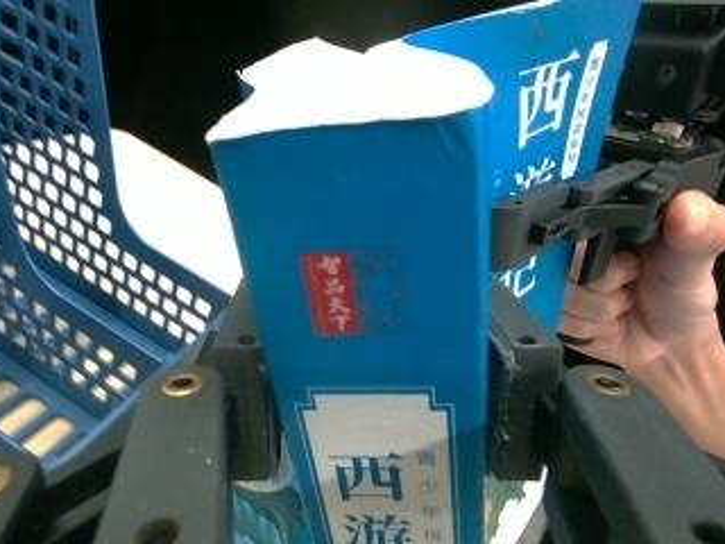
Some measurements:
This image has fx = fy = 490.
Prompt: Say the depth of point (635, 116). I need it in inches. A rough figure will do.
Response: 9 inches

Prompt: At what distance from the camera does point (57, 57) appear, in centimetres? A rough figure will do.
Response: 30 centimetres

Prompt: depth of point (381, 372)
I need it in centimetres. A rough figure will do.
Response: 8 centimetres

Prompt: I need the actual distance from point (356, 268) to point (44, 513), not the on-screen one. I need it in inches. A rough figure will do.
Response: 2 inches

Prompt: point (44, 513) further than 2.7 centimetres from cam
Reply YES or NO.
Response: YES

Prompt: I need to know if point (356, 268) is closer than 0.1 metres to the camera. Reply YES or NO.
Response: YES

